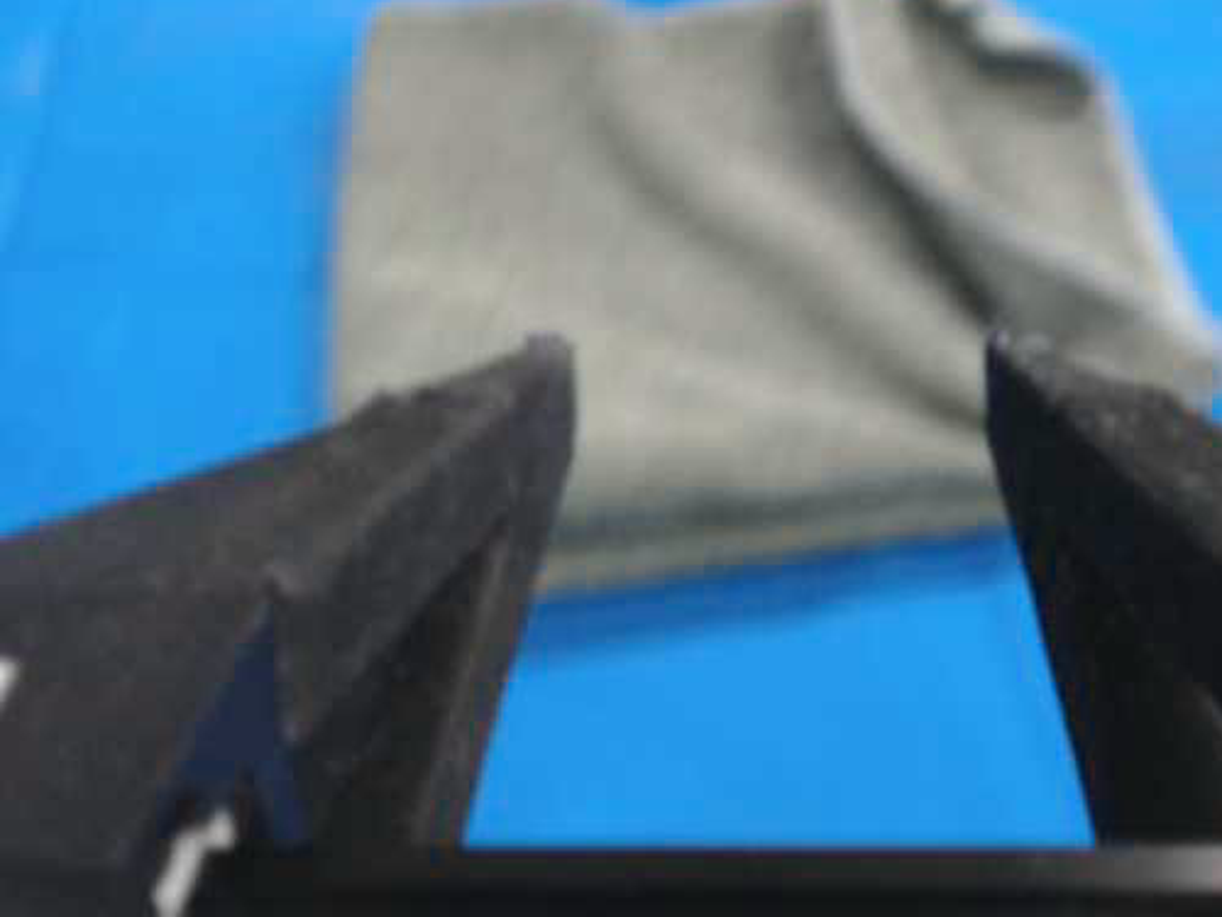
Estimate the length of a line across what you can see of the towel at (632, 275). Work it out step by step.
Real size ≈ 24.2 cm
Opposite edges: (332, 322), (1151, 195)
Apparent size = √((1151 - 332)² + (322 - 195)²) = 829 px
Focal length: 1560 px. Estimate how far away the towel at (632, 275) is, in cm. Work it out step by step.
Distance from the camera = focal length · real size / apparent size = 1560 · 24.2 / 829 = 45.5 cm
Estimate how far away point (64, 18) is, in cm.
59.1
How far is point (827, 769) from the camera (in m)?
0.347
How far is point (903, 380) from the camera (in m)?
0.415
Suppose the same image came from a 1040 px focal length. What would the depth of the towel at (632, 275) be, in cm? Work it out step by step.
Distance from the camera = focal length · real size / apparent size = 1040 · 24.2 / 829 = 30.4 cm
